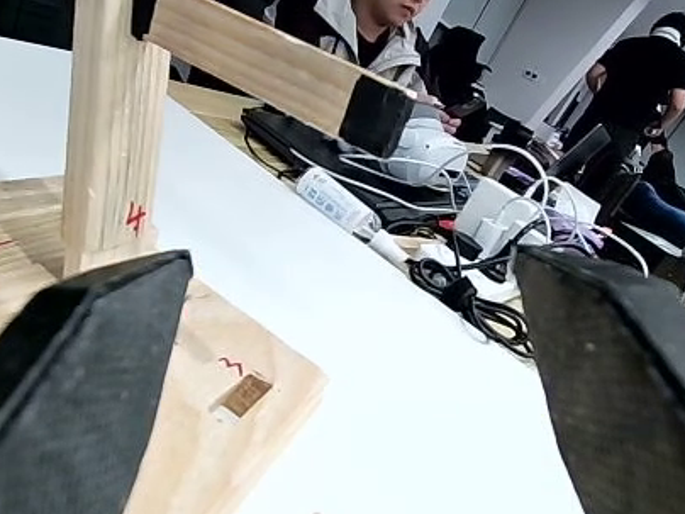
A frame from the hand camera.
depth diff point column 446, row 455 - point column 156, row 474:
122 mm.
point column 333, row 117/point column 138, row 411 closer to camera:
Point column 138, row 411.
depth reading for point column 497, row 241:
579 mm.
